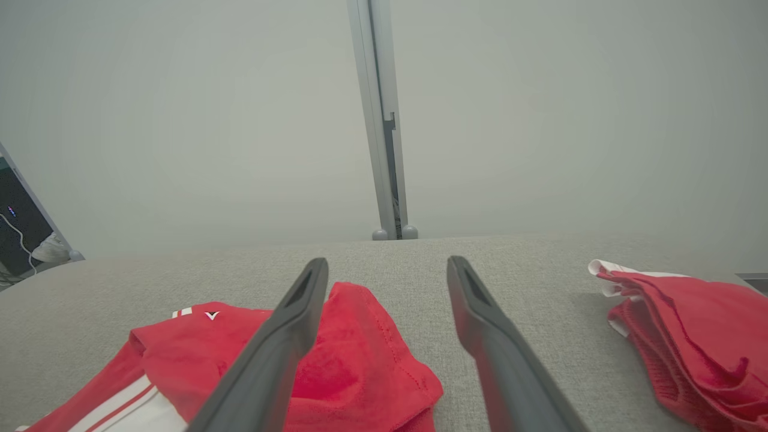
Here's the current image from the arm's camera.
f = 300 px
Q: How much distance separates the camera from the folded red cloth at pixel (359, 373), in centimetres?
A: 14.8
